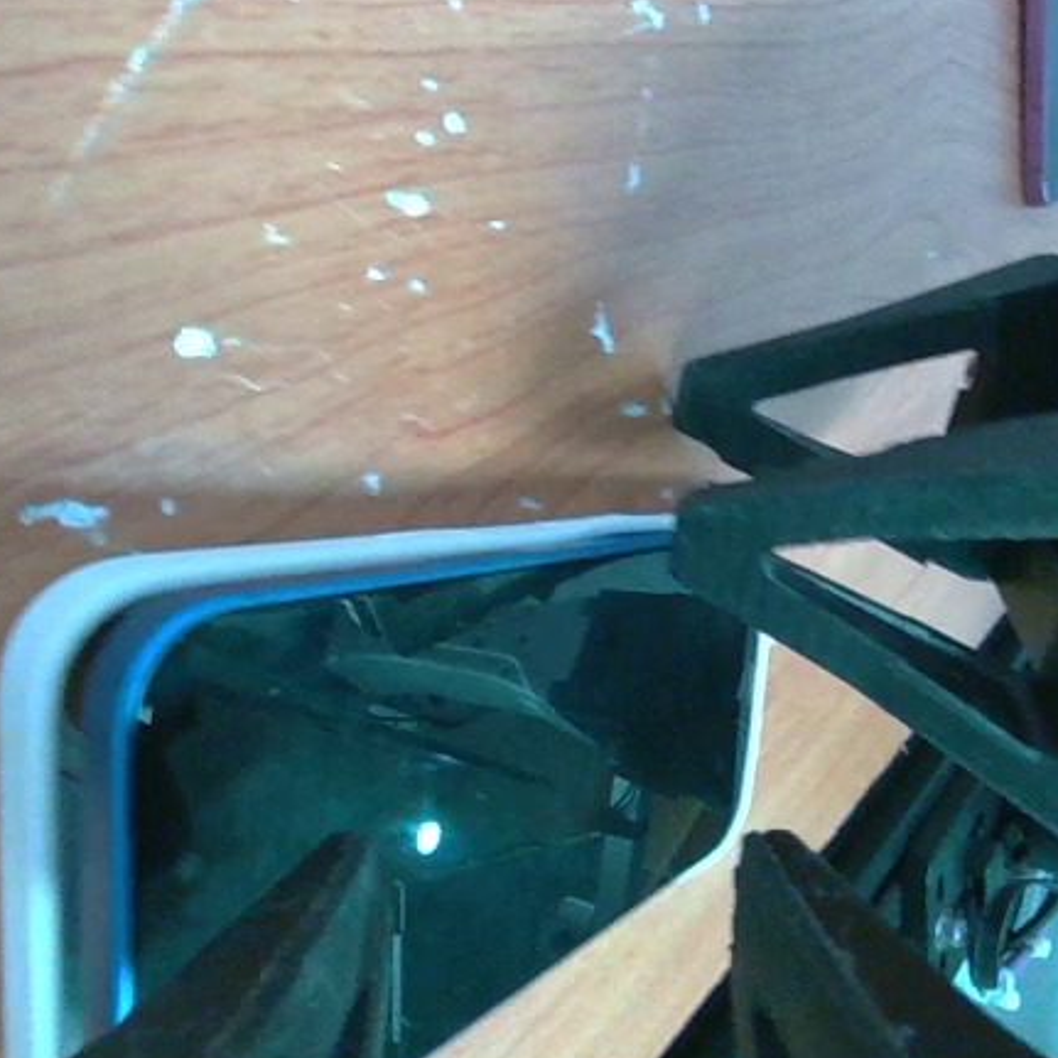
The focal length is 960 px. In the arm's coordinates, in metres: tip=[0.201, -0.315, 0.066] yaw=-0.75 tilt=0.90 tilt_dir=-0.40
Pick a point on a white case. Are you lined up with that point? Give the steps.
White case: pixel (33, 757)
Spot straight below the gripper: (318, 784)
Error right in the image: about -0.029 m
Error up in the image: about 0.009 m
Image right, in the arm's axes = (cos(yaw), sin(yaw)) = (cos(-0.75), sin(-0.75)) = (0.732, -0.682)
Image up, in the arm's axes = (-sin(yaw), cos(yaw)) = (0.682, 0.732)
Move = error right * image right + error up * image up = -0.029 * (0.732, -0.682) + 0.009 * (0.682, 0.732) = (-0.015, 0.026) m
Target = tip + move = (0.201, -0.315) + (-0.015, 0.026) = (0.186, -0.289) m
Distance to move = sqrt((-0.015)^2 + 0.026^2) = 0.030 m
Lined up (within 0.02 m)? 0.030 >= 0.02, so no
